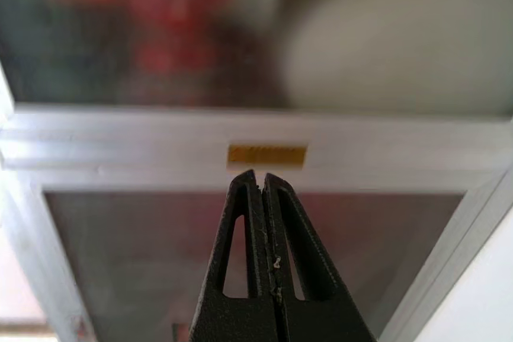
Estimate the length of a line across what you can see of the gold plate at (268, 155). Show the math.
Actual span ~ 9.1 cm
Endpoints: (228, 155), (304, 156)
Span in the image = sqrt((304 - 228)**2 + (156 - 155)**2) = 76 px
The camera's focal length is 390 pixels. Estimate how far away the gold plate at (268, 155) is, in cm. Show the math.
Depth = focal length * actual span / span in the image = 390 * 9.1 / 76 = 46.7 cm
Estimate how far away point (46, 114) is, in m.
0.42
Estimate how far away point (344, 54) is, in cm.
38.9
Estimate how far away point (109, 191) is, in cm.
49.2
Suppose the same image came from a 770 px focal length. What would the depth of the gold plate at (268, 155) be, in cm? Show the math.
Depth = focal length * actual span / span in the image = 770 * 9.1 / 76 = 92.2 cm
